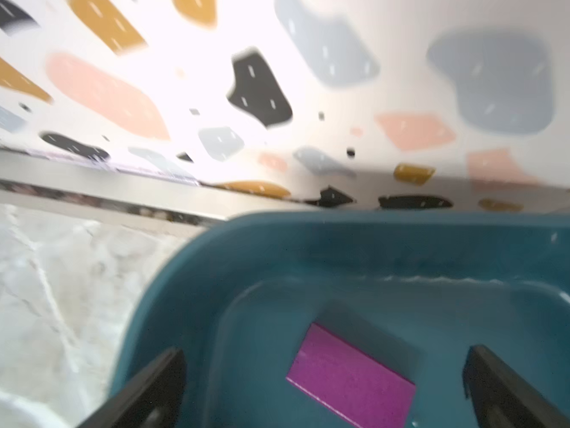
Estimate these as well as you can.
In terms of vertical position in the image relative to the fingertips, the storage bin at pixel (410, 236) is further up.
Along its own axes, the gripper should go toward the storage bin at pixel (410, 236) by 3.8 cm to the right and 1.2 cm up.
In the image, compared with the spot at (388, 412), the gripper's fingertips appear higher.
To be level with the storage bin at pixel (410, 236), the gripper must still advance 5.1 cm.
